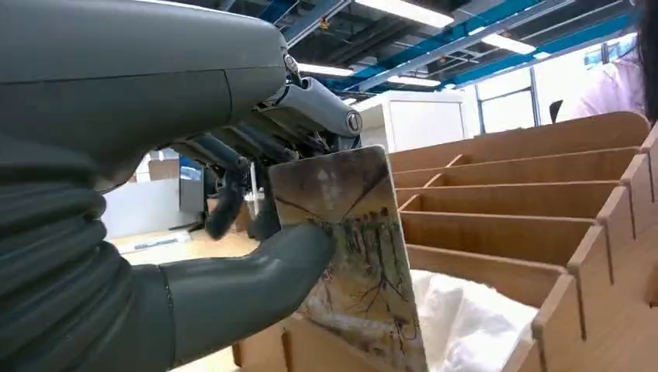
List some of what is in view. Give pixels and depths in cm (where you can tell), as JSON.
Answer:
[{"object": "white packet", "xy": [473, 325], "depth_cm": 10.6}, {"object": "card", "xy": [353, 256]}]

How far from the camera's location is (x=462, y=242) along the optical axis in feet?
0.496

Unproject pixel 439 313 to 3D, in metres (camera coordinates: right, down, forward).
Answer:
(0.036, 0.043, 0.118)

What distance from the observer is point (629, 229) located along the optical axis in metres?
0.117

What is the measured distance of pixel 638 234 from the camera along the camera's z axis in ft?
0.398

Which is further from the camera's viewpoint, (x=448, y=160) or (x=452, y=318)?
(x=448, y=160)

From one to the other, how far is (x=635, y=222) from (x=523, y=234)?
3.7 cm

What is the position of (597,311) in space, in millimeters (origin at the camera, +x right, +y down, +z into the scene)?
(82, 38, 104)

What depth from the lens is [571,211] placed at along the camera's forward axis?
13.5cm

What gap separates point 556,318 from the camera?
90 millimetres

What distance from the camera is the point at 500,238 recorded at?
137 mm

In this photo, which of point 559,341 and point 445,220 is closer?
point 559,341

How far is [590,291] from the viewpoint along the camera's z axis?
3.98 inches

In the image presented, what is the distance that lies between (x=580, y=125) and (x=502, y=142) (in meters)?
0.042

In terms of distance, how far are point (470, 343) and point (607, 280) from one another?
0.166 feet

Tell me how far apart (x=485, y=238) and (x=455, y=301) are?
40 mm

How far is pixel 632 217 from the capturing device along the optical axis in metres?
0.118

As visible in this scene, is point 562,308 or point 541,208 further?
point 541,208
